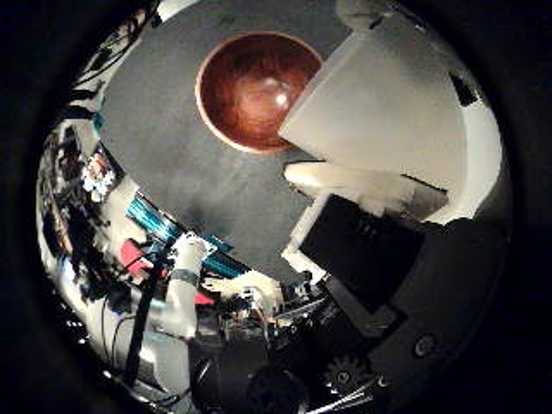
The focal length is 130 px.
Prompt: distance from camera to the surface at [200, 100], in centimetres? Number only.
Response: 12.8

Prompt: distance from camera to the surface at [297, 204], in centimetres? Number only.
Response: 35.1

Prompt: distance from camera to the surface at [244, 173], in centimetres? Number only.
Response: 28.7

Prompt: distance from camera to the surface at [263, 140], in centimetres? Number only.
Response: 18.4

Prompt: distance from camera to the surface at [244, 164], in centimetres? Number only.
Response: 27.8

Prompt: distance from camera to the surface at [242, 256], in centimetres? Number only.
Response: 41.8

